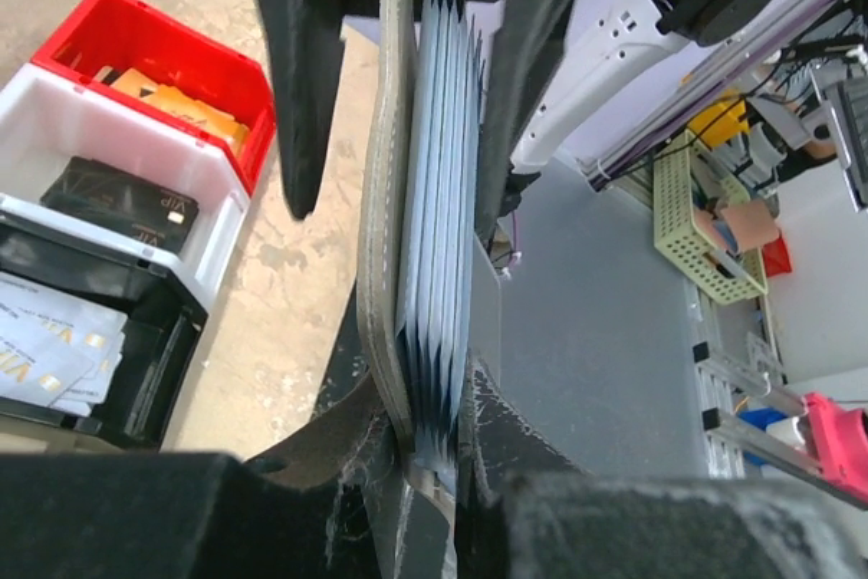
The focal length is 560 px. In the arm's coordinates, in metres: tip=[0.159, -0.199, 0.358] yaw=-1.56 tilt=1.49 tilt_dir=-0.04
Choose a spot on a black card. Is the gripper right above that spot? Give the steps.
Black card: pixel (94, 193)
Spot straight below the gripper: (184, 557)
Error right in the picture ≈ -0.143 m
Error up in the picture ≈ 0.243 m
Picture right, in the arm's axes = (cos(yaw), sin(yaw)) = (cos(-1.56), sin(-1.56)) = (0.011, -1.000)
Picture up, in the arm's axes = (-sin(yaw), cos(yaw)) = (1.000, 0.011)
Move = error right * picture right + error up * picture up = -0.143 * (0.011, -1.000) + 0.243 * (1.000, 0.011) = (0.241, 0.146) m
New position = tip + move = (0.159, -0.199) + (0.241, 0.146) = (0.400, -0.053) m
Distance to move = sqrt(0.241^2 + 0.146^2) = 0.282 m
Lined up (within 0.02 m)? 0.282 >= 0.02, so no
